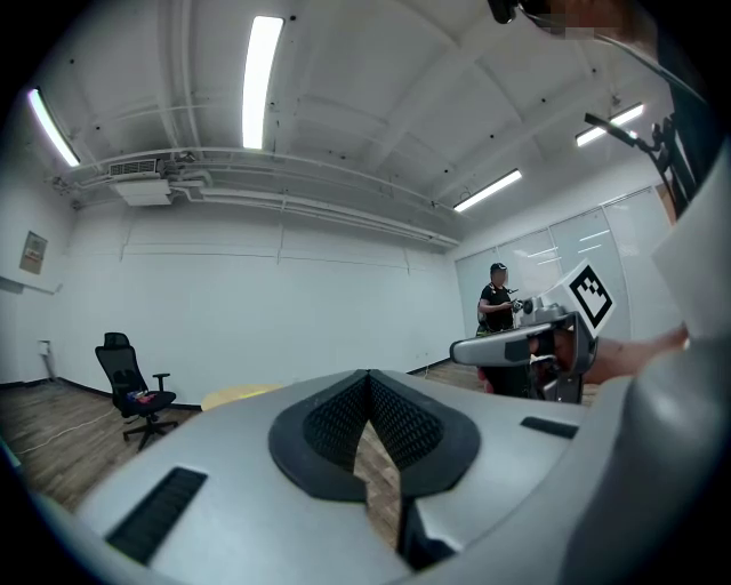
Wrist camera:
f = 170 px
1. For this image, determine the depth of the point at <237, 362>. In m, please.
It's about 1.880 m away.
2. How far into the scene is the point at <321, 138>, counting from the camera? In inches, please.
82.7 in, roughly.
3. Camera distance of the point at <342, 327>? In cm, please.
The camera is 267.6 cm from the point at <342, 327>.
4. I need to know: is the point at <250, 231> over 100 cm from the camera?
yes
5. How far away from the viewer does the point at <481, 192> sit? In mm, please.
I'd say 2163 mm.
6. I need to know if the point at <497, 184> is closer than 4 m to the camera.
yes
